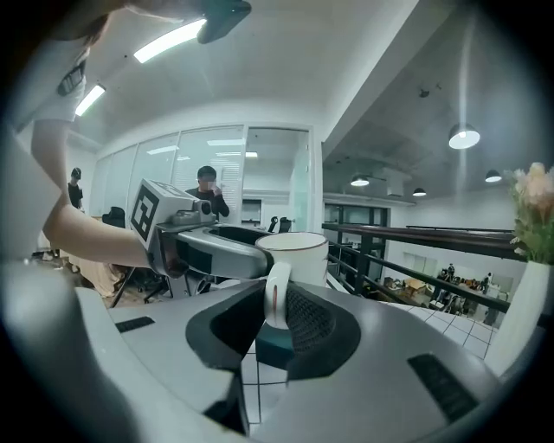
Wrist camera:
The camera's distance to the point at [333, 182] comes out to 4.14 m.
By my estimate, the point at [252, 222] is 4.83 m from the camera.
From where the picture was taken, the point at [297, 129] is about 1.60 m away.
